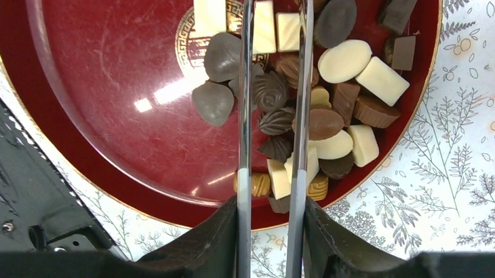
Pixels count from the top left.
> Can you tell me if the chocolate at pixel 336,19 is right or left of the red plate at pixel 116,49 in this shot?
right
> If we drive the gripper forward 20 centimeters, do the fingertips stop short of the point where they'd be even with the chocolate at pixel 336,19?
no
